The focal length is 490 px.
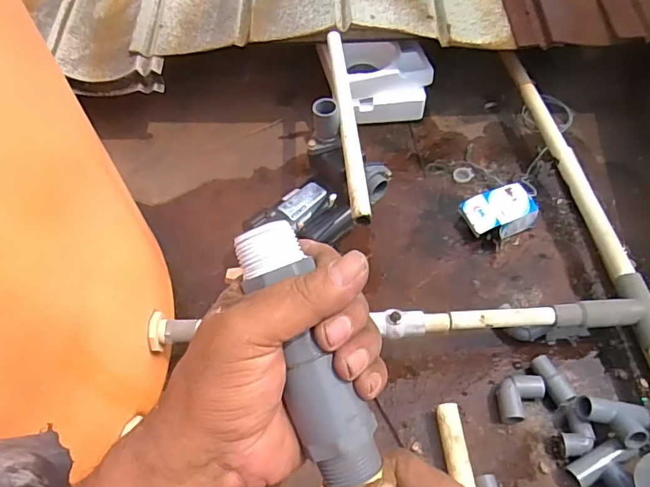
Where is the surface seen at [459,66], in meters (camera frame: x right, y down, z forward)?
(0.320, -0.424, 1.174)

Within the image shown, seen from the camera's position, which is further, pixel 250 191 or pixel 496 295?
pixel 250 191

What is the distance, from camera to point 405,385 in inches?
30.56

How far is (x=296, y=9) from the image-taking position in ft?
3.290

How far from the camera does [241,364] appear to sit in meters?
0.216

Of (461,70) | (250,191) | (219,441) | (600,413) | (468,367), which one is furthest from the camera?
(461,70)

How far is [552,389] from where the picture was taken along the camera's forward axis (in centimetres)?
72.0

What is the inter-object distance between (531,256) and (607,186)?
23.4 cm

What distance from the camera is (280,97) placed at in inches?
44.65

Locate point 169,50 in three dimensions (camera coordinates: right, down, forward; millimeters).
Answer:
(-319, -396, 1008)

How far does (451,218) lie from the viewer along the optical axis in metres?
0.963

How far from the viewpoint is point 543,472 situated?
2.251ft

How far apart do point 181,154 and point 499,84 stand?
74.7 centimetres

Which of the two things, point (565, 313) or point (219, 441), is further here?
point (565, 313)

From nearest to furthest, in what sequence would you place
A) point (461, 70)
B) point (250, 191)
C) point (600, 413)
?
point (600, 413) → point (250, 191) → point (461, 70)

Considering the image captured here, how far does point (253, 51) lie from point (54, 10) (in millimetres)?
444

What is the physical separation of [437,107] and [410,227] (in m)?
0.428

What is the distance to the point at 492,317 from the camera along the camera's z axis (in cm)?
73.2

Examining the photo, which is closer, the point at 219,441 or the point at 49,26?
the point at 219,441

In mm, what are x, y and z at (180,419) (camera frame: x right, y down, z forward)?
(-65, 80, 222)

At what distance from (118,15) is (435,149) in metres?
0.752

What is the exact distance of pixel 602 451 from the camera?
686mm

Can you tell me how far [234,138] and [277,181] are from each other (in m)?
0.161
